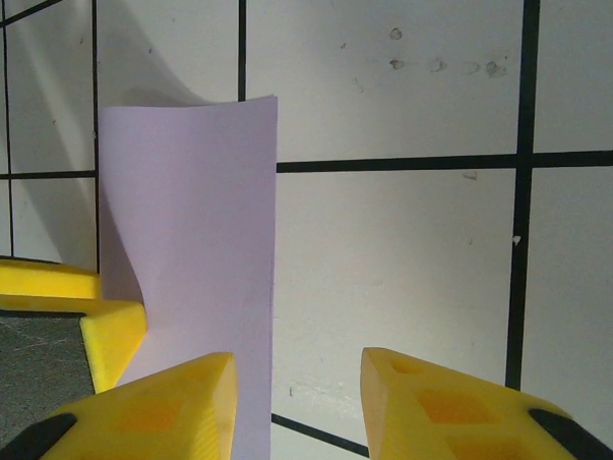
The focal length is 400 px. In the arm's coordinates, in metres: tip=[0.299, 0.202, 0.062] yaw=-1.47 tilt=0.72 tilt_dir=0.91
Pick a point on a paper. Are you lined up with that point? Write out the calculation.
Paper: pixel (190, 208)
Going straight down, the gripper lands at: (376, 323)
Offset right in the picture ≈ -0.085 m
Offset up in the picture ≈ 0.043 m
Picture right, in the arm's axes = (cos(yaw), sin(yaw)) = (cos(-1.47), sin(-1.47)) = (0.101, -0.995)
Picture up, in the arm's axes = (-sin(yaw), cos(yaw)) = (0.995, 0.101)
Move = offset right × picture right + offset up × picture up = -0.085 × (0.101, -0.995) + 0.043 × (0.995, 0.101) = (0.034, 0.089) m
Goal = tip + move = (0.299, 0.202) + (0.034, 0.089) = (0.333, 0.291) m
Length of the move = √(0.034² + 0.089²) = 0.095 m
Lined up (within 0.02 m)? 0.095 ≥ 0.02, so no
